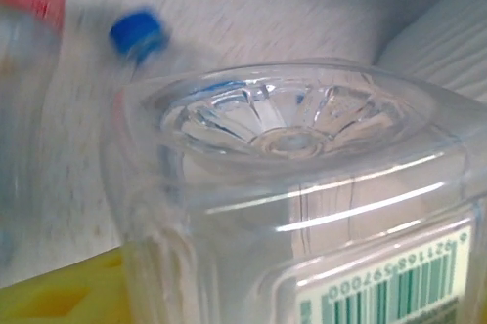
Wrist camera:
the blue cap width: 3 centimetres
